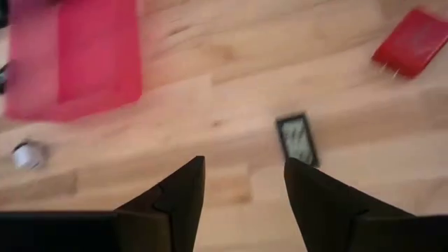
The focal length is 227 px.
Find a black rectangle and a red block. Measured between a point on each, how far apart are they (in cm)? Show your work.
Black rectangle: pixel (298, 138), depth ~ 25.3 cm
Red block: pixel (413, 51), depth ~ 23.0 cm
Gap across the image ~ 14.4 cm
Depth gap = 25.3 - 23.0 = 2.3 cm
Total distance = sqrt(gap across the image**2 + depth gap**2) = sqrt(14.4**2 + 2.3**2) = 14.6 cm
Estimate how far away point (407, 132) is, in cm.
23.8
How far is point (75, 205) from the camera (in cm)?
33.5
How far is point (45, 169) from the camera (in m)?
0.36
